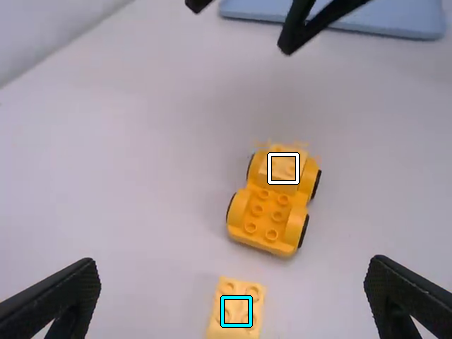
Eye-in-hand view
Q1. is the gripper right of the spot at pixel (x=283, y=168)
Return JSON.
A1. {"result": false}

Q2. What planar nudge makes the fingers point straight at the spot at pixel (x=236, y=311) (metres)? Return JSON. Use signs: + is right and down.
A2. {"right_m": 0.002, "down_m": 0.075}

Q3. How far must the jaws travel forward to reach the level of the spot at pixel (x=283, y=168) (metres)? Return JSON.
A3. {"result_m": 0.122}

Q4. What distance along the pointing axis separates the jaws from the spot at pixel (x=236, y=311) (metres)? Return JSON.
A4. {"result_m": 0.041}

